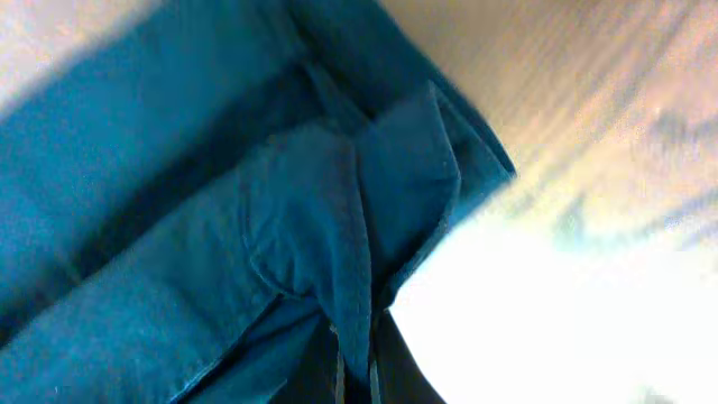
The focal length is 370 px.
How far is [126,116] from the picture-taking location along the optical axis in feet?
0.778

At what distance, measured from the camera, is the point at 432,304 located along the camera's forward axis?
22.0 cm

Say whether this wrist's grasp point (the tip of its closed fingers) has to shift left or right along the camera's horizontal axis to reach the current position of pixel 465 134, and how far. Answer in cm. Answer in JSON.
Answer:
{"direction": "right", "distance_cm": 6.0}

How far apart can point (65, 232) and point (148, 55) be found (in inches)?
5.35

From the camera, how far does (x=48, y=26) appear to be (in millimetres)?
245

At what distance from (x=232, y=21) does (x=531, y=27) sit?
0.564 feet

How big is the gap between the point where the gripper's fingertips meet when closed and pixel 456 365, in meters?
0.157

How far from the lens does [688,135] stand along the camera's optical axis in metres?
0.186

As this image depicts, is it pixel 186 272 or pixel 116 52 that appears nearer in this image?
pixel 186 272

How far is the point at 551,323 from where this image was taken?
20.9 centimetres

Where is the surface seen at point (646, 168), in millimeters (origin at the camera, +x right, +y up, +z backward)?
(155, 17, -191)

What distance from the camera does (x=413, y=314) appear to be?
0.732 ft

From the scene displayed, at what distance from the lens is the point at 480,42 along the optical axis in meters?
0.198

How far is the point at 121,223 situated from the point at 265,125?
0.122 metres

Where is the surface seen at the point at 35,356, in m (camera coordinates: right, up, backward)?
(-0.193, -0.094, -0.218)

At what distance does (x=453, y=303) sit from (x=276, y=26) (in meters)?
0.196

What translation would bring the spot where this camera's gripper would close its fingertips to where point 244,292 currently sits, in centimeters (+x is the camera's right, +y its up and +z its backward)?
(-6.3, -1.8, -11.2)

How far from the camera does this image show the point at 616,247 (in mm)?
198

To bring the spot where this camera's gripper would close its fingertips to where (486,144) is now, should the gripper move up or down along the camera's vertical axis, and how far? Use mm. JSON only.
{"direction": "up", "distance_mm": 66}

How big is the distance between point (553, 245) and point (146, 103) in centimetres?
26.4

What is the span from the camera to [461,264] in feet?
0.703

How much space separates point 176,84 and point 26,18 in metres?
0.122

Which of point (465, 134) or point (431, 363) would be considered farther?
point (431, 363)

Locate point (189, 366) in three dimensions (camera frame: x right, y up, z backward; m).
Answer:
(-0.097, -0.097, -0.211)
